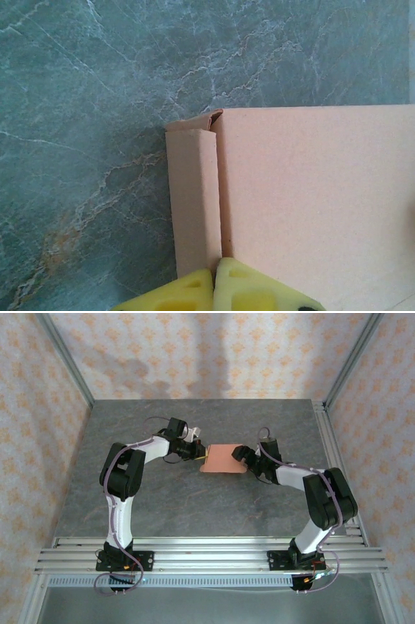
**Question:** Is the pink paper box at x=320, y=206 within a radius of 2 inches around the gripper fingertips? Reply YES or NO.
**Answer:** NO

